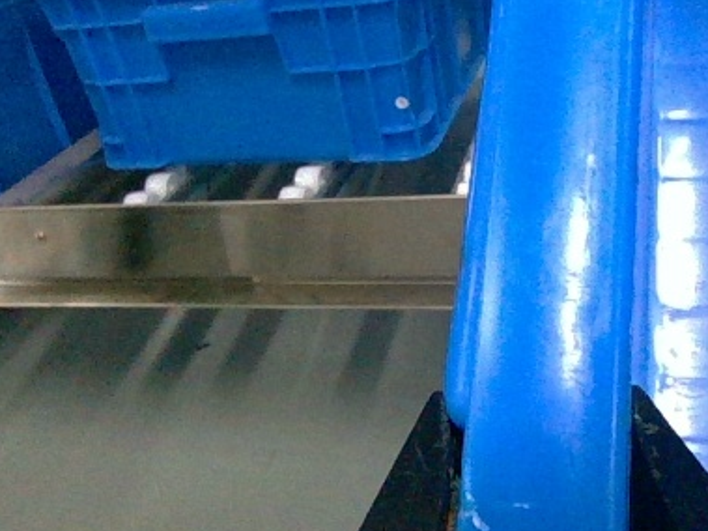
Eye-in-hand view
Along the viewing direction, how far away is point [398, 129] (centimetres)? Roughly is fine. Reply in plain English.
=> Approximately 63 centimeters.
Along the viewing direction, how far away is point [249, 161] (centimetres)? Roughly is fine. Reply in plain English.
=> Approximately 71 centimeters.
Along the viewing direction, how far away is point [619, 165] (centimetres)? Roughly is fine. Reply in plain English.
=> Approximately 8 centimeters.
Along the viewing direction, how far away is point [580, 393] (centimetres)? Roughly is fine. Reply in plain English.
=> Approximately 7 centimeters.
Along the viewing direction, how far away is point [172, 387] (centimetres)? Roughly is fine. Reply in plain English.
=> Approximately 105 centimeters.
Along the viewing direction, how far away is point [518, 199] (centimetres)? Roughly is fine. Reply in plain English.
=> Approximately 8 centimeters.
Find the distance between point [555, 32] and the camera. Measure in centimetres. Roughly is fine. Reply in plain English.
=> I'd estimate 8 centimeters.
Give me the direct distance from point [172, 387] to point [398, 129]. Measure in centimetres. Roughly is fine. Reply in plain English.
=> Somewhere around 57 centimeters.
